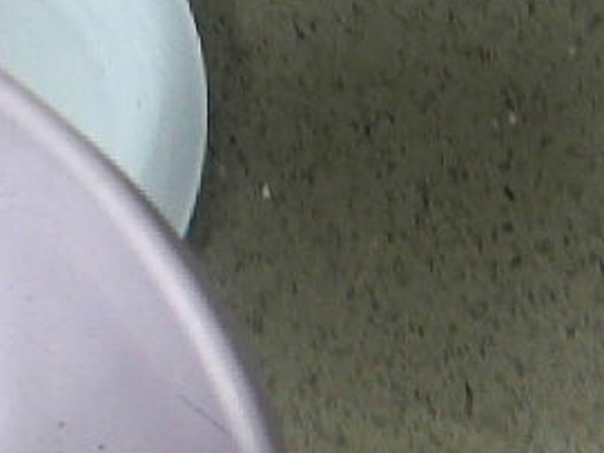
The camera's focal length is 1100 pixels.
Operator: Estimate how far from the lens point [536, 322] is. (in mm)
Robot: About 331 mm from the camera.
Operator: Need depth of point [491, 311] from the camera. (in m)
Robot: 0.333 m, roughly.
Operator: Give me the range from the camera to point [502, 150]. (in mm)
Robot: The depth is 350 mm.
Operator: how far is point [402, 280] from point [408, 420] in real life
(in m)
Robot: The distance is about 0.043 m.
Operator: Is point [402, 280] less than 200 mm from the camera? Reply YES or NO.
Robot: NO
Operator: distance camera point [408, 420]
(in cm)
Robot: About 32.5 cm from the camera.
